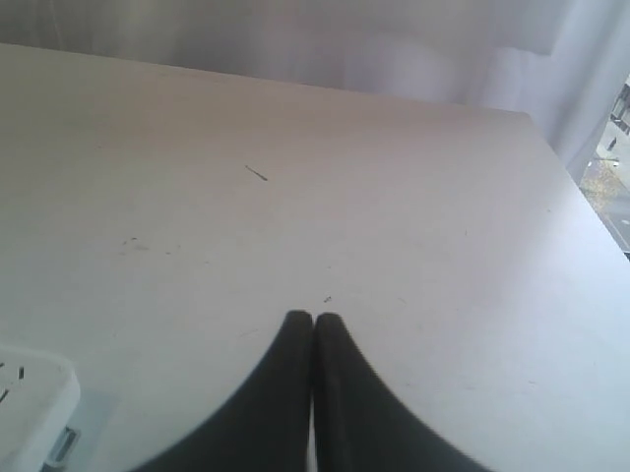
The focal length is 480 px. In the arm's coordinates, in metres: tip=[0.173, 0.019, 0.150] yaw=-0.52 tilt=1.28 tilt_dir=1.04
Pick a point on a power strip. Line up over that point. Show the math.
Power strip: at (31, 413)
Spot straight below the gripper: below the image
Offset right in the image ≈ -0.126 m
Offset up in the image ≈ 0.053 m
Image right, in the arm's axes = (cos(yaw), sin(yaw)) = (cos(-0.52), sin(-0.52)) = (0.868, -0.497)
Image up, in the arm's axes = (-sin(yaw), cos(yaw)) = (0.497, 0.868)
Move = offset right * image right + offset up * image up = -0.126 * (0.868, -0.497) + 0.053 * (0.497, 0.868) = (-0.083, 0.109) m
New position = tip + move = (0.173, 0.019) + (-0.083, 0.109) = (0.090, 0.128) m
Distance to move = sqrt((-0.083)^2 + 0.109^2) = 0.137 m
Lined up before moving (within 0.02 m)? 0.137 >= 0.02, so no
